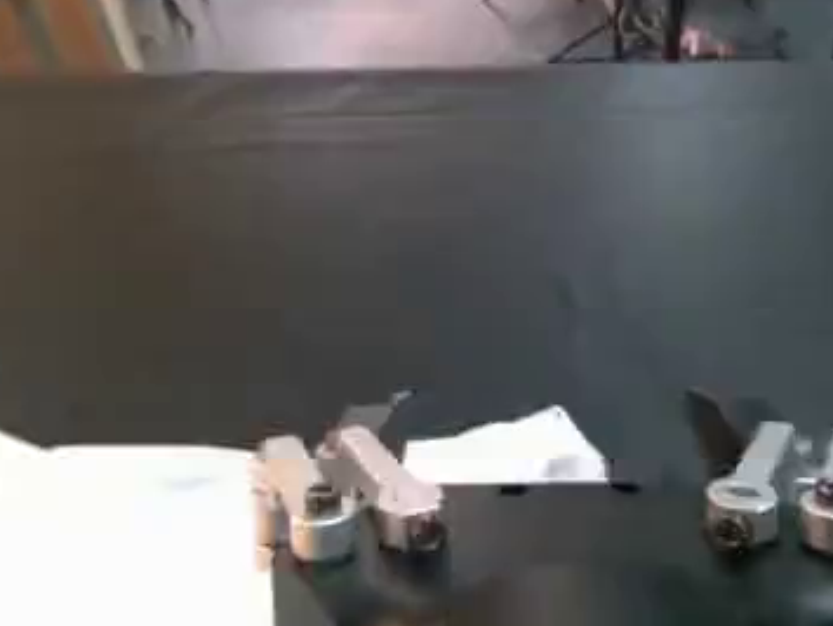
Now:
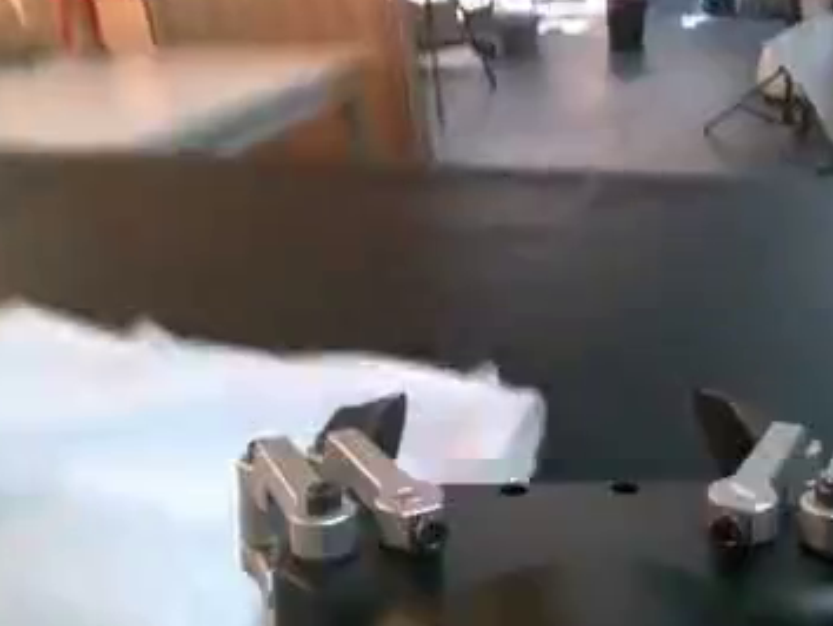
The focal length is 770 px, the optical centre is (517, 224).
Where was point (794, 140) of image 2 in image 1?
[572, 3]
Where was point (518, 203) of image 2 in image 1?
[103, 110]
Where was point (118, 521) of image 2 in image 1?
out of view
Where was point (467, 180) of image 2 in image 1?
[58, 85]
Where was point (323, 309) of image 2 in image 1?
out of view
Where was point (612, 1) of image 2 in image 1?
out of view
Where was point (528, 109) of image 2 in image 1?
out of view
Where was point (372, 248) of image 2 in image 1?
out of view
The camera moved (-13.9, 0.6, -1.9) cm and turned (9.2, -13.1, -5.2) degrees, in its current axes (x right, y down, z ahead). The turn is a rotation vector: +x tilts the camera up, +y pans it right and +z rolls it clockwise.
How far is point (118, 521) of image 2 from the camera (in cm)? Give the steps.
In image 1: out of view, so can't triangulate
Depth ≈ 26.6 cm
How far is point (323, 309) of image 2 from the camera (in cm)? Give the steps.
In image 1: out of view, so can't triangulate
Depth ≈ 42.2 cm
